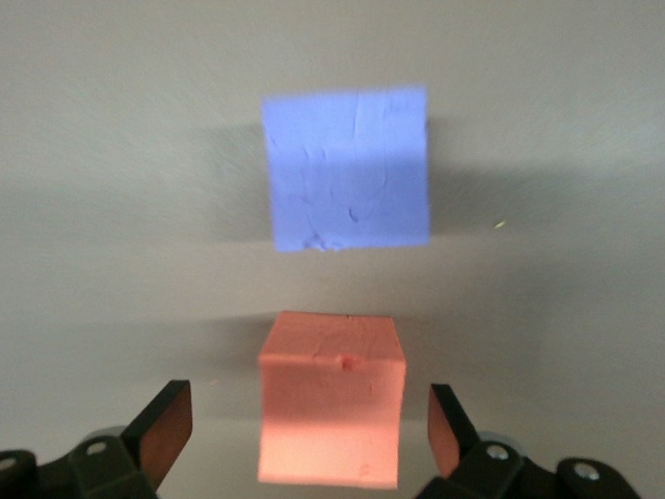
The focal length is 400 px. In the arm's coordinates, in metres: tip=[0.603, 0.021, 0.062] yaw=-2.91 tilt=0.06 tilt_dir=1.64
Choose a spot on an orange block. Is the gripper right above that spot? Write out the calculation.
Orange block: at (334, 369)
Where the gripper would land: (311, 395)
Error right in the picture ≈ 0.010 m
Error up in the picture ≈ 0.012 m
Picture right, in the arm's axes = (cos(yaw), sin(yaw)) = (cos(-2.91), sin(-2.91)) = (-0.973, -0.230)
Picture up, in the arm's axes = (-sin(yaw), cos(yaw)) = (0.230, -0.973)
Move = error right · picture right + error up · picture up = 0.010 · (-0.973, -0.230) + 0.012 · (0.230, -0.973) = (-0.007, -0.014) m
Target = tip + move = (0.603, 0.021) + (-0.007, -0.014) = (0.596, 0.007) m
Length of the move = √((-0.007)² + (-0.014)²) = 0.016 m
Lined up (within 0.02 m)? 0.016 < 0.02, so yes
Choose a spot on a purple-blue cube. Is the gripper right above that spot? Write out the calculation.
Purple-blue cube: at (347, 151)
Where the gripper would land: (311, 395)
Error right in the picture ≈ 0.017 m
Error up in the picture ≈ 0.102 m
Picture right, in the arm's axes = (cos(yaw), sin(yaw)) = (cos(-2.91), sin(-2.91)) = (-0.973, -0.230)
Picture up, in the arm's axes = (-sin(yaw), cos(yaw)) = (0.230, -0.973)
Move = error right · picture right + error up · picture up = 0.017 · (-0.973, -0.230) + 0.102 · (0.230, -0.973) = (0.007, -0.103) m
Target = tip + move = (0.603, 0.021) + (0.007, -0.103) = (0.610, -0.082) m
Length of the move = √(0.007² + (-0.103)²) = 0.103 m
Lined up (within 0.02 m)? 0.103 ≥ 0.02, so no
